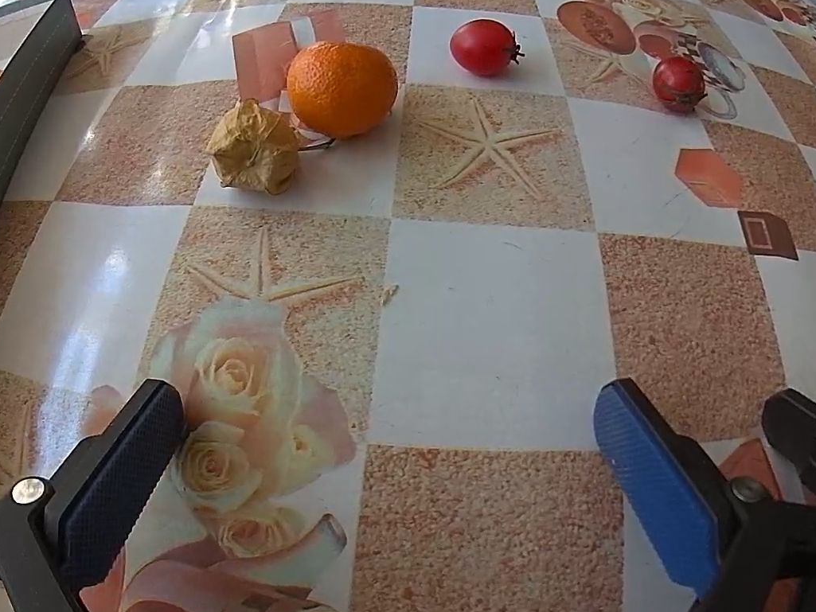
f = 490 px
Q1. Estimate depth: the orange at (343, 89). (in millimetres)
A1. 144 millimetres

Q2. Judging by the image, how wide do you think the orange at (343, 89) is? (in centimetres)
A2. 3.5 centimetres

